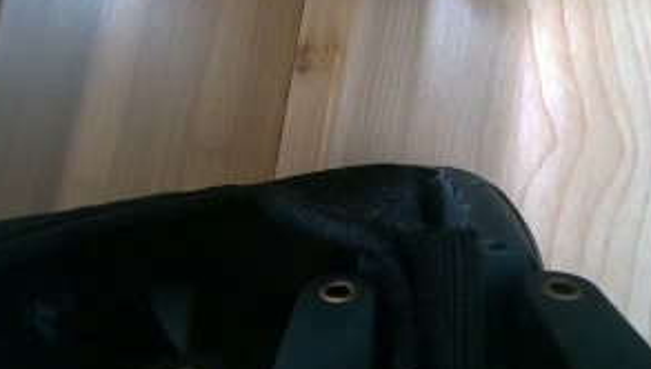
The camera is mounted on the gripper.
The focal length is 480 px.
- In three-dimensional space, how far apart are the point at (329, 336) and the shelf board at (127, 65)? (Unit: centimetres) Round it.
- Roughly 23 cm.
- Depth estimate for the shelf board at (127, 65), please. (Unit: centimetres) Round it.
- Roughly 25 cm.
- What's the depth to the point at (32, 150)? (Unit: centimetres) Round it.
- Roughly 26 cm.
